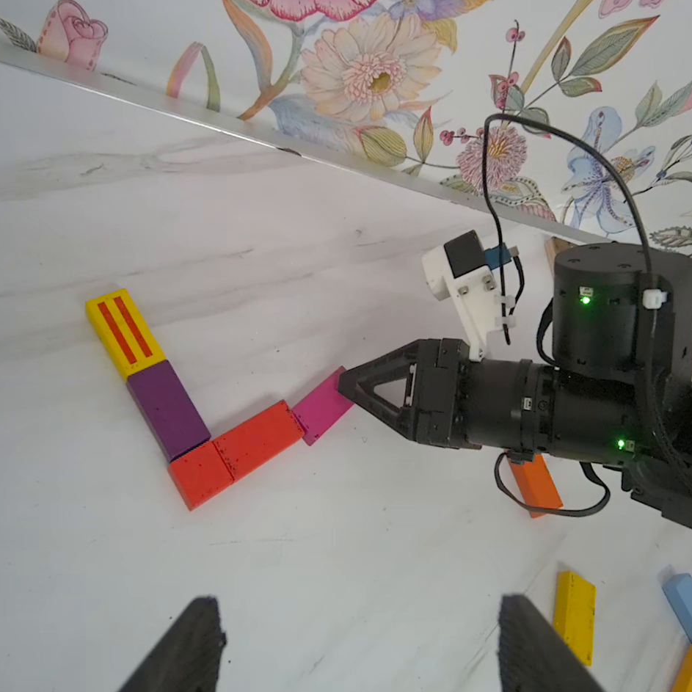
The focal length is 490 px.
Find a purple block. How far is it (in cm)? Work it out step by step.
Position in the image: (155, 387)
Edge pixels: (146, 369), (190, 450)
Apparent span = √((190 - 146)² + (450 - 369)²) = 92 px
Actual span ≈ 5.9 cm
Distance = focal length × actual span / apparent span = 490 × 5.9 / 92 = 31.4 cm
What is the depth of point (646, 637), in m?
0.436
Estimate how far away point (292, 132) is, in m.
0.536
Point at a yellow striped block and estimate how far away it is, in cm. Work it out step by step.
Position in the image: (115, 316)
Edge pixels: (103, 296), (144, 368)
Apparent span = √((144 - 103)² + (368 - 296)²) = 83 px
Actual span ≈ 5.6 cm
Distance = focal length × actual span / apparent span = 490 × 5.6 / 83 = 33.1 cm
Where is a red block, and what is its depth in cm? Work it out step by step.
Position in the image: (267, 433)
Edge pixels: (225, 460), (295, 419)
Apparent span = √((295 - 225)² + (460 - 419)²) = 81 px
Actual span ≈ 5.6 cm
Distance = focal length × actual span / apparent span = 490 × 5.6 / 81 = 33.9 cm
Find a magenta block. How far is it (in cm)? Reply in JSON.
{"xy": [326, 405], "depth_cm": 38.0}
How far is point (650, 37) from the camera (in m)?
0.505
